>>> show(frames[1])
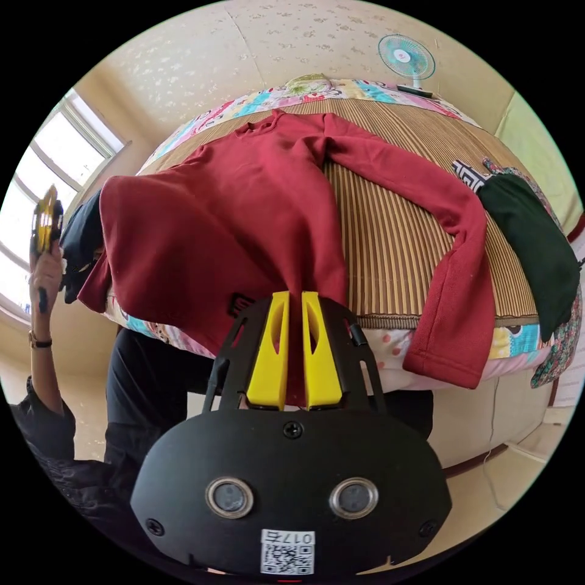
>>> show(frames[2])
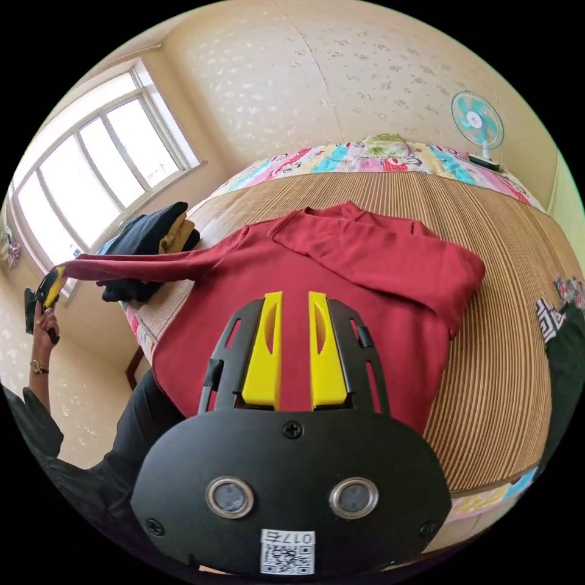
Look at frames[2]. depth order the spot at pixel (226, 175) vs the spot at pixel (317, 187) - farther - the spot at pixel (226, 175)
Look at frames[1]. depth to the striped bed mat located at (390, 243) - 0.191 m
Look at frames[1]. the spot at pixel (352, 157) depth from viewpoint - 0.234 m
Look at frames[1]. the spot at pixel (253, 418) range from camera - 0.047 m
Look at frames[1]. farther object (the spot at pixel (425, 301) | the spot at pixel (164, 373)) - the spot at pixel (164, 373)
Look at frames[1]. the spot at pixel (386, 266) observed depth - 0.185 m
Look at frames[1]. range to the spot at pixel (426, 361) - 0.131 m
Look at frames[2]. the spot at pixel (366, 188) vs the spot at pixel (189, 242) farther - the spot at pixel (189, 242)
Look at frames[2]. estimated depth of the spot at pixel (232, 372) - 0.068 m
